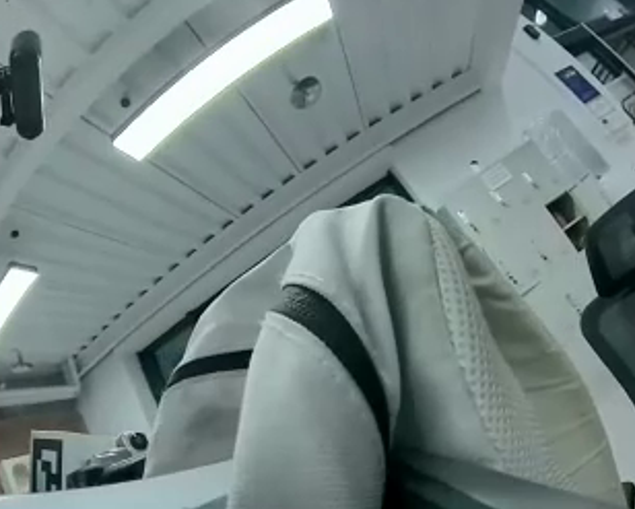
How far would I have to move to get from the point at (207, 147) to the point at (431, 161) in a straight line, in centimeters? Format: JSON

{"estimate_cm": 194.9}

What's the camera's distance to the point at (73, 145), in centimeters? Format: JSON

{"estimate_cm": 158.8}

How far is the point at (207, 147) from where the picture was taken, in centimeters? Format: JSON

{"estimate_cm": 219.6}

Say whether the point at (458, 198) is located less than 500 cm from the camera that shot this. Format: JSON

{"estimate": true}

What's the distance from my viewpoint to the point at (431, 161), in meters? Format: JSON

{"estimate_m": 2.778}

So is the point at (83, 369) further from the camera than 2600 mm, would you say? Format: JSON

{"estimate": true}

